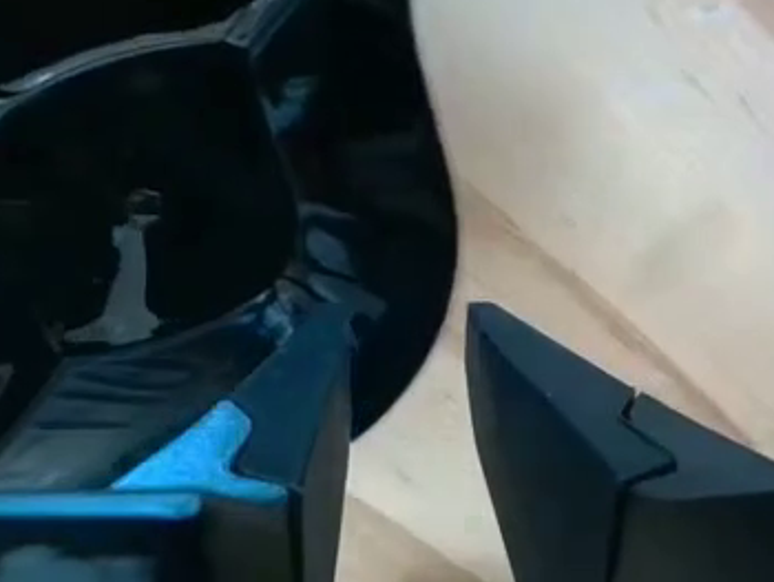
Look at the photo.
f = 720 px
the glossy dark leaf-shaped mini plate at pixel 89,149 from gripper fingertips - 57 millimetres.
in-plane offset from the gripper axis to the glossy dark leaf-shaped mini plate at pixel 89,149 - Left 49 millimetres, up 28 millimetres.
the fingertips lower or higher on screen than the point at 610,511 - Higher.
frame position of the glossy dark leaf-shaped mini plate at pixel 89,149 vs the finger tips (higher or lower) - Higher.
